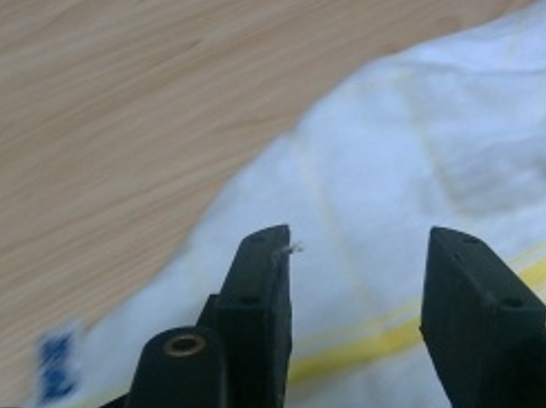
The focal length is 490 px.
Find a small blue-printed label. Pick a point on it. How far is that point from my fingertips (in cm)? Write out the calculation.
Where the fingertips would meet: pixel (355, 284), depth ≈ 11.4 cm
Small blue-printed label: pixel (56, 344), depth ≈ 15.2 cm
Forward = object depth - fingertip depth = 15.2 - 11.4 = 3.8 cm
Right of the fingertips ≈ -9.1 cm
Down from the fingertips ≈ 2.2 cm
Straight-line distance = √(forward² + right² + down²) = √(3.8² + (-9.1)² + 2.2²) = 10.1 cm
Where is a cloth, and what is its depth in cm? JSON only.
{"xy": [507, 134], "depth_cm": 17.1}
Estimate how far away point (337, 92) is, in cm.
18.1
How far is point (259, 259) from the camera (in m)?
0.091
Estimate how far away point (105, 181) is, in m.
0.187
